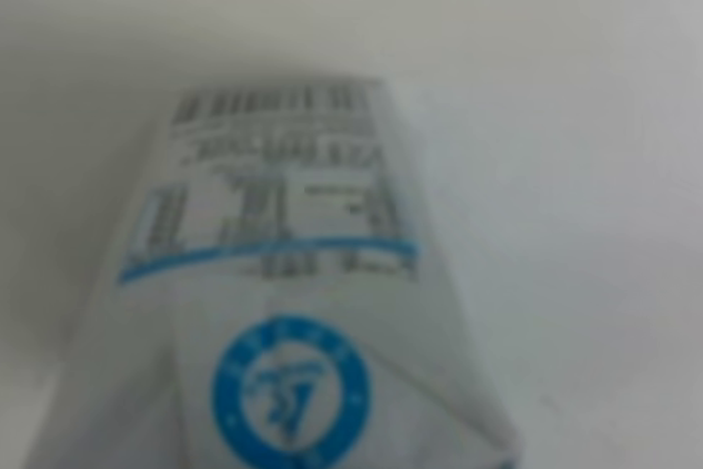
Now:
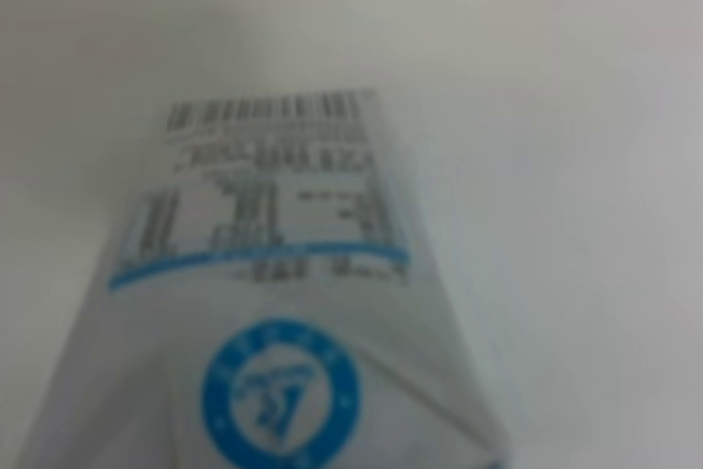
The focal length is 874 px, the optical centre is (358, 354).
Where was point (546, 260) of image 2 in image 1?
[576, 282]
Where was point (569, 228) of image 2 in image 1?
[598, 236]
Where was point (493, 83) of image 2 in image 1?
[453, 74]
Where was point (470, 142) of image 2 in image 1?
[440, 157]
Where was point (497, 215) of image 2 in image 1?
[498, 240]
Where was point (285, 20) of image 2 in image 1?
[149, 58]
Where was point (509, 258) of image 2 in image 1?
[526, 289]
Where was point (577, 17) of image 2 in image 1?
out of view
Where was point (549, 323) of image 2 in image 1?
[596, 356]
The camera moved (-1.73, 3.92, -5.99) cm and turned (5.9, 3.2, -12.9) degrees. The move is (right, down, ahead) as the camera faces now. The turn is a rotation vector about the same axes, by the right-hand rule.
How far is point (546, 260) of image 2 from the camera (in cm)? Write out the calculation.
Match in image 1: (576, 282)
Lens distortion: small
With the camera's turn undone = (576, 282) rotated by (-5.9, -3.2, 12.9) degrees = (525, 416)
Shift in y = 416 - 260 = 156 px
Pixels from centre = 416 - 354 = 62 px
Depth = (focal length × move down - pixels from centre × move ahead) / shift = (874 × 3.92 - 62 × (-5.99)) / 156 = (3426.08 - (-371.38)) / 156 = 3797.46 / 156 = 24.3 cm
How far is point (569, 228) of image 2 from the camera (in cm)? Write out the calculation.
Match in image 1: (598, 236)
Lens distortion: small
With the camera's turn undone = (598, 236) rotated by (-5.9, -3.2, 12.9) degrees = (555, 377)
Shift in y = 377 - 228 = 149 px
Pixels from centre = 377 - 354 = 23 px
Depth = (focal length × move down - pixels from centre × move ahead) / shift = (874 × 3.92 - 23 × (-5.99)) / 149 = (3426.08 - (-137.77)) / 149 = 3563.85 / 149 = 23.9 cm
